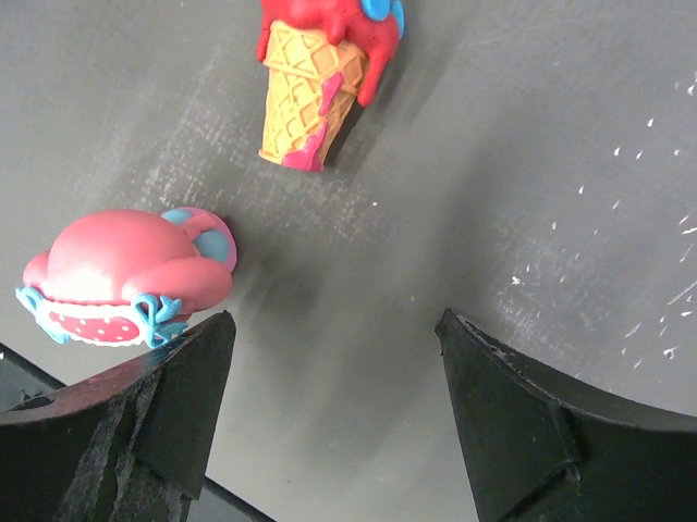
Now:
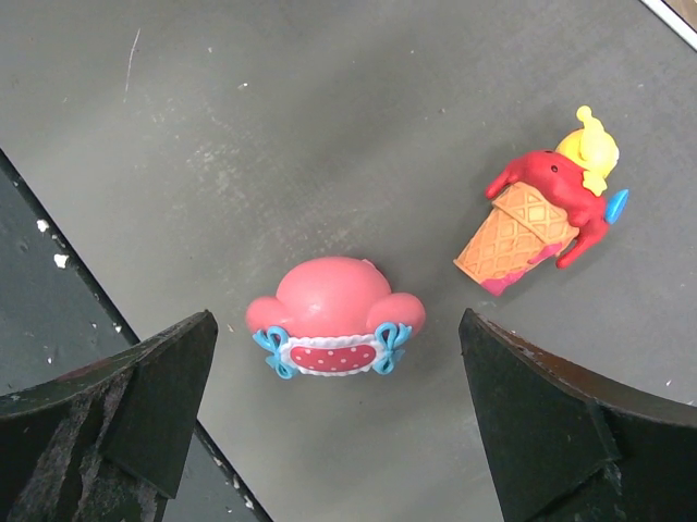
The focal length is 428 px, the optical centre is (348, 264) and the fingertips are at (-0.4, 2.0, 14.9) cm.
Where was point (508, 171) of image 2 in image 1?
[265, 17]
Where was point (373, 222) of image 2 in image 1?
[178, 148]
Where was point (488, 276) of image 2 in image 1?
[286, 152]
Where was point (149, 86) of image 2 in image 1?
out of view
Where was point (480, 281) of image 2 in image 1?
[280, 160]
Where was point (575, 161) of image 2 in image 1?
out of view
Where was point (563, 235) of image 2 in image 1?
[337, 62]
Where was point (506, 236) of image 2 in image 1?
[282, 95]
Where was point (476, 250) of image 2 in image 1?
[268, 128]
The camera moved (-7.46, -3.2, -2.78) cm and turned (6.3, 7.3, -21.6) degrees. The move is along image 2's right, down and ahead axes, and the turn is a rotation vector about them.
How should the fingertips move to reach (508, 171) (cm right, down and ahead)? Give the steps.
Same point in image 1: (265, 17)
Lens distortion: small
Without the rotation = (265, 17) rotated by (-6.3, -7.3, 21.6) degrees = (300, 49)
Shift in x = 300 - 508 = -208 px
Pixels from centre = 300 - 348 = -48 px
Depth = (focal length * move right - pixels from centre * move ahead) / shift = (428 * (-7.46) - (-48) * (-2.78)) / (-208) = (-3192.88 - 133.44) / (-208) = -3326.32 / (-208) = 16.0 cm
Right of the camera = (x - centre x) * depth / focal length = (508 - 348) * 16.0 / 428 = 6.0 cm
Down from the camera = (y - centre y) * depth / focal length = (171 - 264) * 16.0 / 428 = -3.5 cm
From the fingertips = (right, down, depth) - fingertips = (6.0, -3.5, 16.0) - (-0.4, 2.0, 14.9) = (6.4, -5.5, 1.1) cm
Between the fingers? no
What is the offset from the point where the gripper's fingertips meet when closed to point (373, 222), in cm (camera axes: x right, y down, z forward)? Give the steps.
Same point in image 1: (178, 148)
Lens distortion: small
Without the rotation = (178, 148) rotated by (-6.3, -7.3, 21.6) degrees = (168, 126)
Shift in x = 168 - 373 = -205 px
Pixels from centre = 168 - 348 = -180 px
Depth = (focal length * move right - pixels from centre * move ahead) / shift = (428 * (-7.46) - (-180) * (-2.78)) / (-205) = (-3192.88 - 500.4) / (-205) = -3693.28 / (-205) = 18.0 cm
Right of the camera = (x - centre x) * depth / focal length = (373 - 348) * 18.0 / 428 = 1.1 cm
Down from the camera = (y - centre y) * depth / focal length = (222 - 264) * 18.0 / 428 = -1.8 cm
From the fingertips = (right, down, depth) - fingertips = (1.1, -1.8, 18.0) - (-0.4, 2.0, 14.9) = (1.5, -3.8, 3.1) cm
Between the fingers? no
